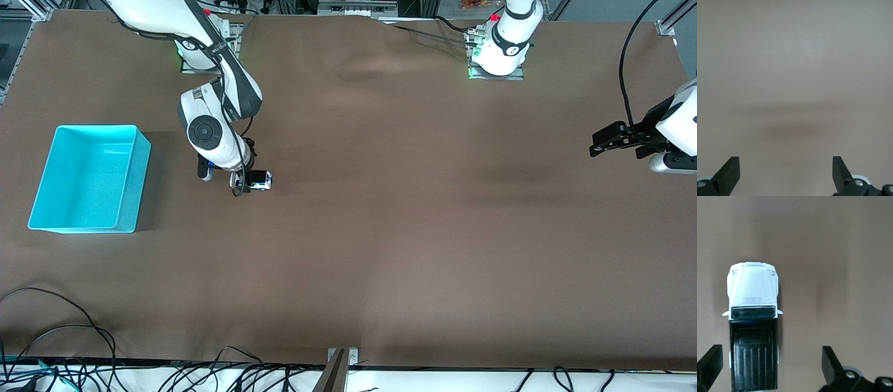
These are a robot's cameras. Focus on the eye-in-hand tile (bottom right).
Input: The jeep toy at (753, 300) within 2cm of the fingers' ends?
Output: Nope
